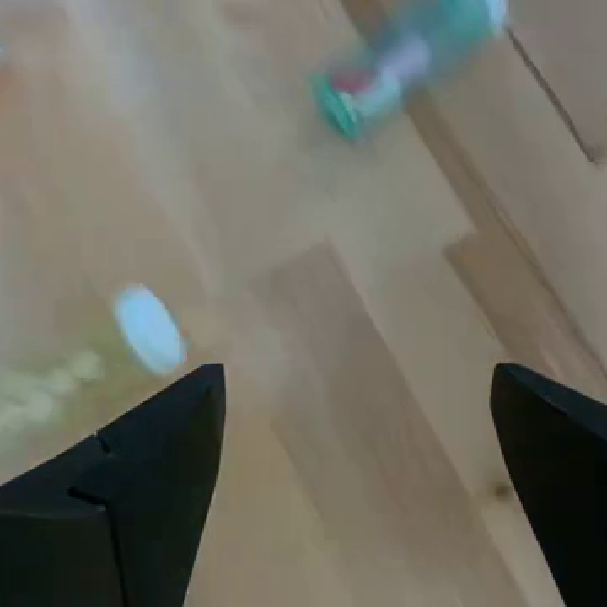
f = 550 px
* **the white cap @ (149,331) horizontal side vs hand:** Left.
* **gripper approach offset of the white cap @ (149,331):** 0.051 m.
